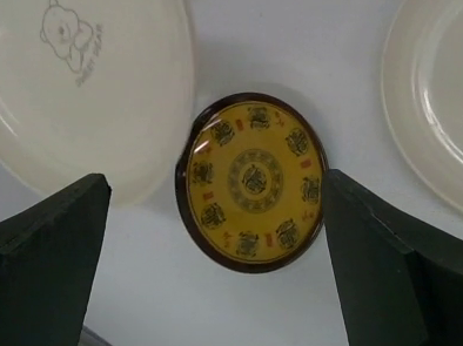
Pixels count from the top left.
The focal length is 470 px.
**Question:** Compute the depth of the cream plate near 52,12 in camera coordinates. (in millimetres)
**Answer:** 267 mm

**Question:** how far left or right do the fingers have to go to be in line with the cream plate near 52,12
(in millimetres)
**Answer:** Left by 97 mm

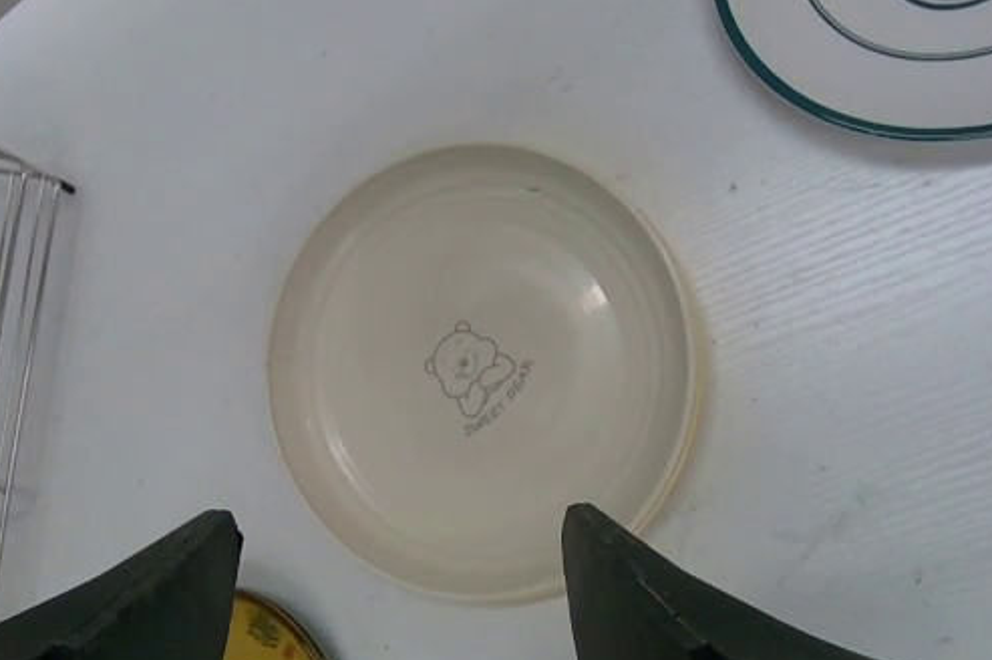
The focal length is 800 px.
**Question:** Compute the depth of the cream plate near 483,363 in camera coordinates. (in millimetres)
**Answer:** 363 mm

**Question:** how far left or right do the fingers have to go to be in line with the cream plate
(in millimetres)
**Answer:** Right by 32 mm

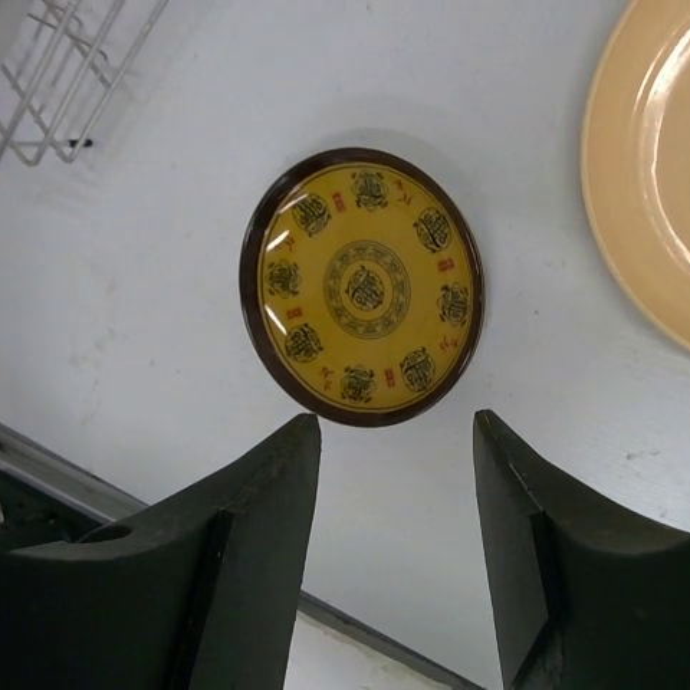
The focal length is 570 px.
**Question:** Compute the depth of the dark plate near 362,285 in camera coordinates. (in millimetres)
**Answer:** 317 mm

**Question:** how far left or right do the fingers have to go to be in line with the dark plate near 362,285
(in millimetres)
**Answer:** Left by 23 mm

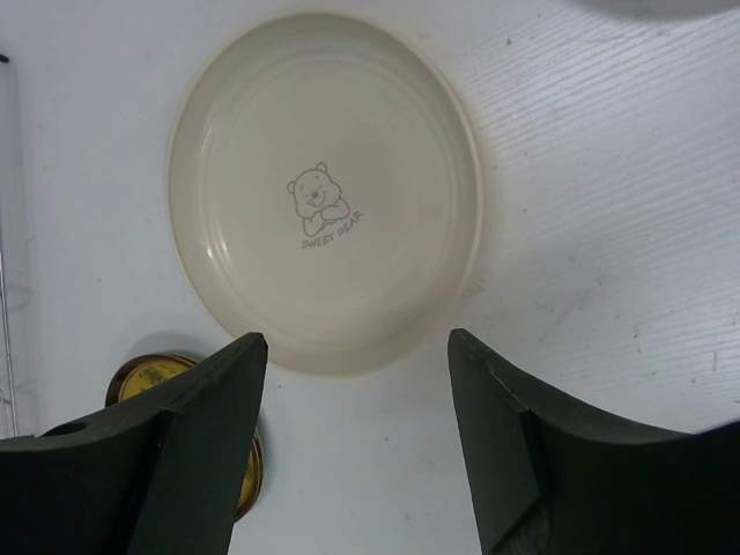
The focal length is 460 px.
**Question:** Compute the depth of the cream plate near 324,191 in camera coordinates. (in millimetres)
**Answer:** 278 mm

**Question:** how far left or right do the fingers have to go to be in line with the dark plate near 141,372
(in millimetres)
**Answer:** Left by 178 mm

